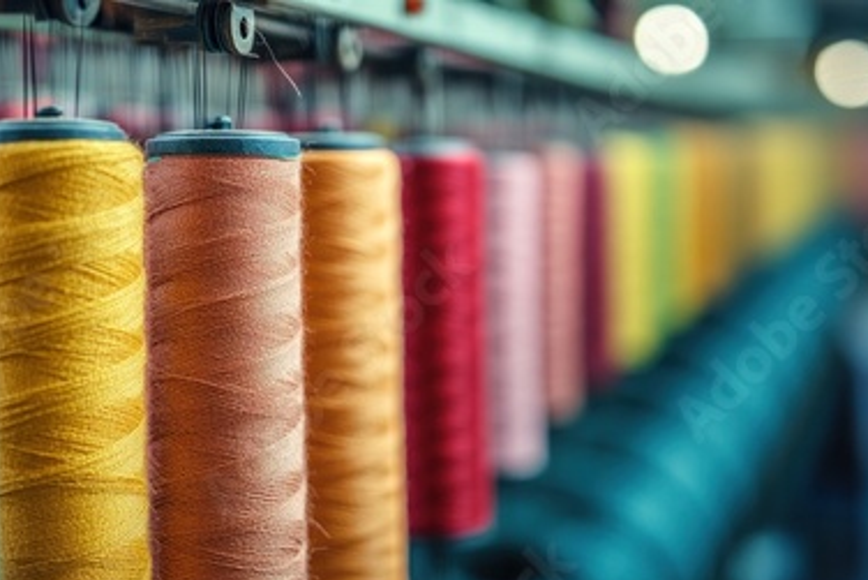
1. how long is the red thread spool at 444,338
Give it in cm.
about 18.7 centimetres
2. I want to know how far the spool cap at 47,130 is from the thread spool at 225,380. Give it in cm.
about 11.8 centimetres
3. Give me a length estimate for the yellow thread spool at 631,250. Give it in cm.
about 17.5 centimetres
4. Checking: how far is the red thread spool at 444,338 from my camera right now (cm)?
about 106.5 centimetres
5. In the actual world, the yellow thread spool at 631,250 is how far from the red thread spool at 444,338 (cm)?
about 62.5 centimetres
